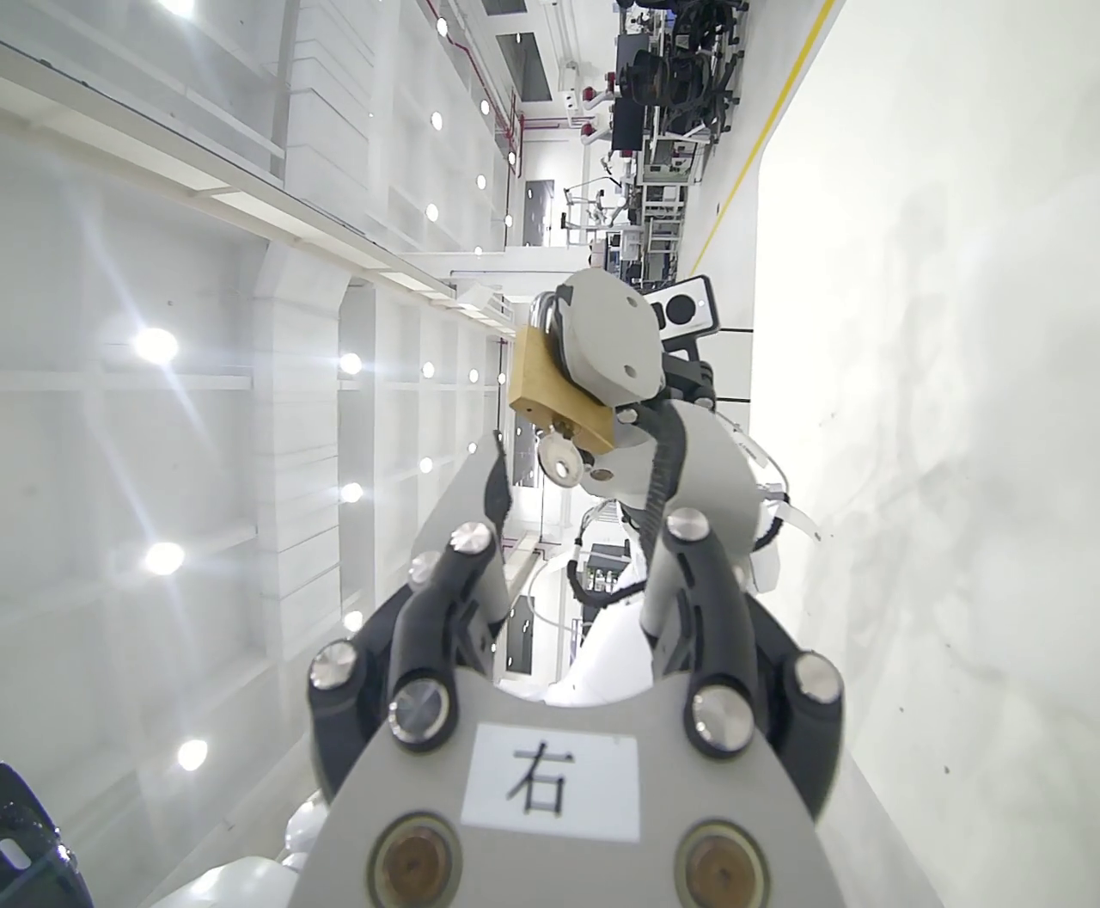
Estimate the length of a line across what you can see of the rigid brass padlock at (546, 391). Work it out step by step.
Actual size ~ 5.5 cm
Edges: (513, 352), (599, 453)
Apparent size = sqrt((599 - 513)**2 + (453 - 352)**2) = 133 px
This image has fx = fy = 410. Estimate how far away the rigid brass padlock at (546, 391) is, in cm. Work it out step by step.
Depth = focal length * actual size / apparent size = 410 * 5.5 / 133 = 17.0 cm
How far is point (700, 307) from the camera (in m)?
0.259
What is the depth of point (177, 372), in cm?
284.7
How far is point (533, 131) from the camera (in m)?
6.972
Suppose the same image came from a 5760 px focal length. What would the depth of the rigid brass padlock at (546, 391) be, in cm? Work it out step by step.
Depth = focal length * actual size / apparent size = 5760 * 5.5 / 133 = 238.2 cm
